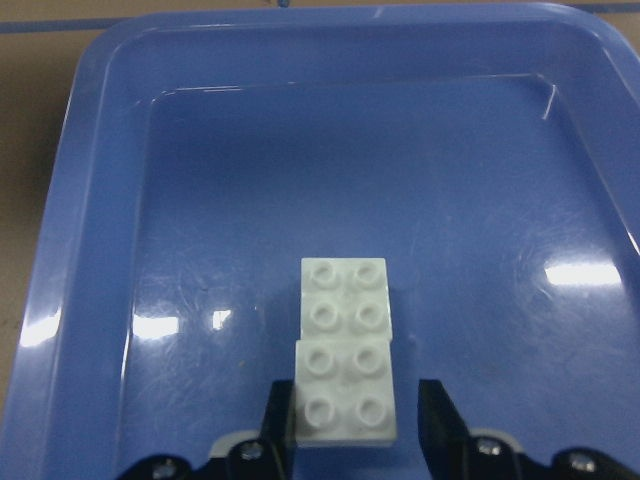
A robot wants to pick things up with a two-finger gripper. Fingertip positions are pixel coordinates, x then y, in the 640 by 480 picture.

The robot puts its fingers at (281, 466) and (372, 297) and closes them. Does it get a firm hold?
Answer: No

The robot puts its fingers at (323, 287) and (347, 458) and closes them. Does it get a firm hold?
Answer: No

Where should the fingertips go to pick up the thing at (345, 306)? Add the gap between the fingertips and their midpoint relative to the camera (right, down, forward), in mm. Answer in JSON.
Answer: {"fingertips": [[268, 347], [417, 358]], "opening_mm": 55, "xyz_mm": [6, 43, 171]}

